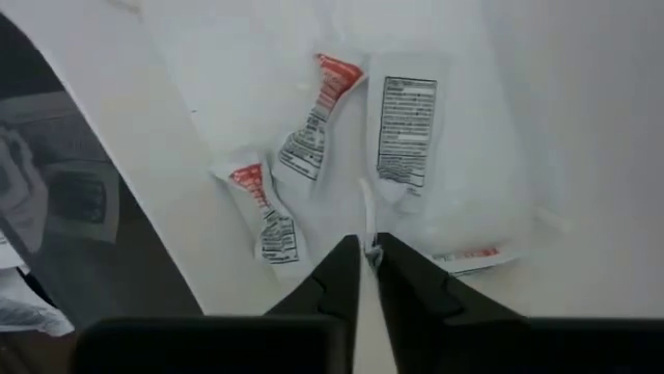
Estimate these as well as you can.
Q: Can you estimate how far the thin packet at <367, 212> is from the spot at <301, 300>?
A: The distance is about 87 millimetres.
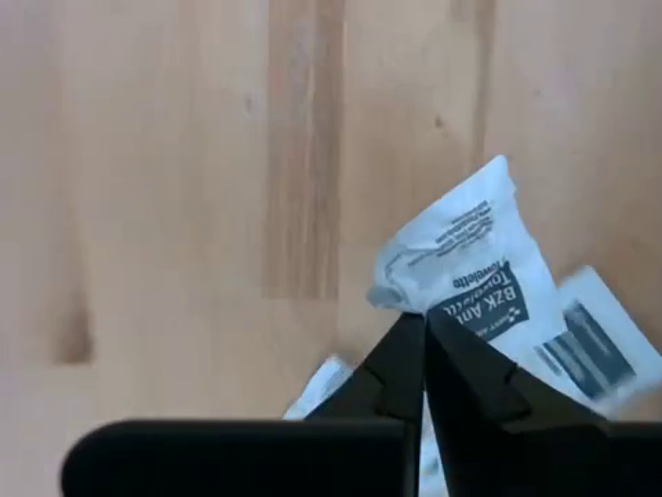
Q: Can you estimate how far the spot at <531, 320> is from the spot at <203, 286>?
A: The distance is about 115 millimetres.
